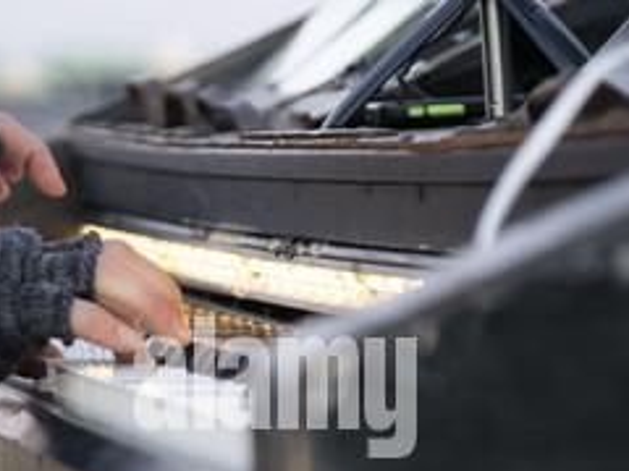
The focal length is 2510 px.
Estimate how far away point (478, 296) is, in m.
1.51
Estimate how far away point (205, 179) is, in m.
2.75
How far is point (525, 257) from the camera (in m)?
1.50
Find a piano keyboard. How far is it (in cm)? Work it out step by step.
Position in the image: (166, 393)
Edge pixels: (45, 388), (247, 396)
Span in the image = √((247 - 45)² + (396 - 388)²) = 202 px
Real span ≈ 15.0 cm
Depth = focal length × real span / span in the image = 2510 × 15.0 / 202 = 186.4 cm
